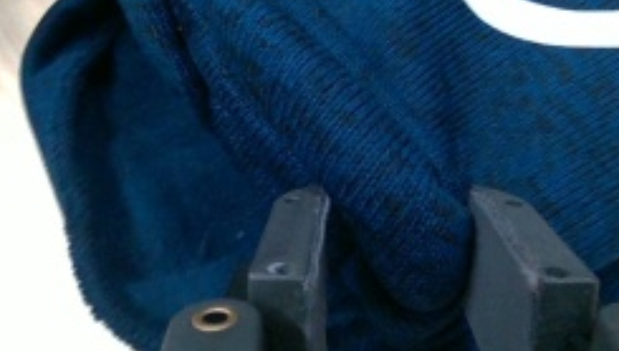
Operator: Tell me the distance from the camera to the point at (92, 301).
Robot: 16.4 cm
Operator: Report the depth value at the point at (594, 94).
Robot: 12.8 cm
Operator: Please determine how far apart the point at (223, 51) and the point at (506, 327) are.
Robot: 7.4 cm
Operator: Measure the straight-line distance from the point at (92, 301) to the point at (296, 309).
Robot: 11.3 cm
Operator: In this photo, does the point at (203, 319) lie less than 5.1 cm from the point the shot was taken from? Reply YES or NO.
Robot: NO
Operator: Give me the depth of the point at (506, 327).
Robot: 7.9 cm
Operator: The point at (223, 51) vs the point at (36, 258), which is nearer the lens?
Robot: the point at (223, 51)
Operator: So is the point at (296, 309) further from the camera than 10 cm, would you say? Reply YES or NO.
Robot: NO
